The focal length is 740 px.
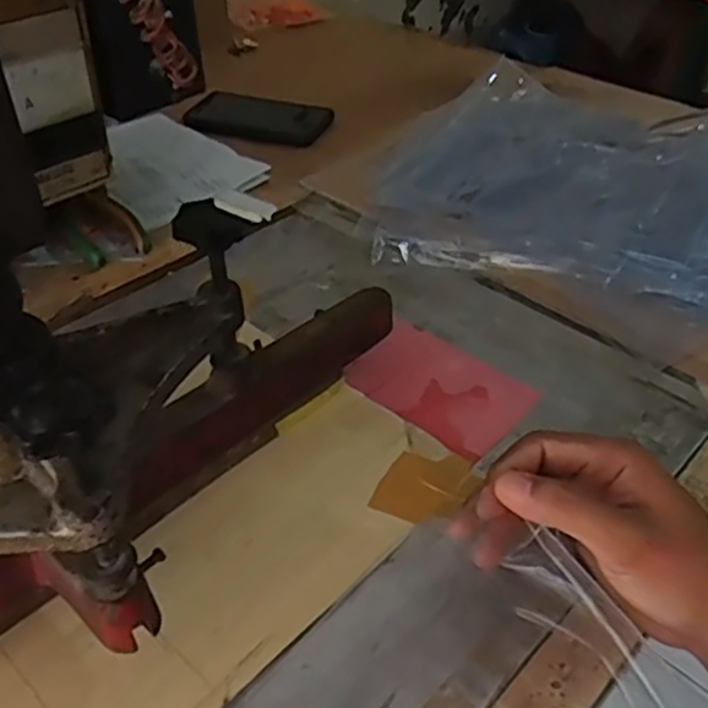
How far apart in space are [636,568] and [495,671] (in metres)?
0.085

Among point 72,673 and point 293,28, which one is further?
point 293,28

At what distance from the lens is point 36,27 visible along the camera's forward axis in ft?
1.595

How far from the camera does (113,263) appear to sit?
610 mm

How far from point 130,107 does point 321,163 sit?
22.7 centimetres

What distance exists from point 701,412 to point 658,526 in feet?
0.595

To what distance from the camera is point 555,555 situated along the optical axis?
34.5 cm

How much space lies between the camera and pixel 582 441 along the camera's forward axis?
360 mm

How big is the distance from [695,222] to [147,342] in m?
0.476

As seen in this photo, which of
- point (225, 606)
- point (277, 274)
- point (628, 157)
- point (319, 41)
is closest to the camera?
point (225, 606)

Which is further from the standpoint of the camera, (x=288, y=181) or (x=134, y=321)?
(x=288, y=181)

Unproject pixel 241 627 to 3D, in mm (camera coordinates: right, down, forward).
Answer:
(-56, 136, 365)

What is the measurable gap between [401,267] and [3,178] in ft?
1.273

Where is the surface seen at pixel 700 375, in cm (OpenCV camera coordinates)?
(23.9, 1.5, 50.9)

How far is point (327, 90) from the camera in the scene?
873mm

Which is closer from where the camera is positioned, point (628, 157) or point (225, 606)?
point (225, 606)

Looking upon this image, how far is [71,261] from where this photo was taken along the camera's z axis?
0.612 m

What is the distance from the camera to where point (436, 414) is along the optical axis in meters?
0.477

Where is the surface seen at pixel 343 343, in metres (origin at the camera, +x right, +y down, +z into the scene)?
(-0.007, -0.007, 0.468)

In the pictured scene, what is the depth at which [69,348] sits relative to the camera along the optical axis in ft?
1.034

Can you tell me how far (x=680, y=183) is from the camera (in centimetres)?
64.7

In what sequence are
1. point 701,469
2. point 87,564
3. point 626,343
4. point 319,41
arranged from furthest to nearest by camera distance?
point 319,41 → point 626,343 → point 701,469 → point 87,564

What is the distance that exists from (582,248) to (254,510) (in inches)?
13.25
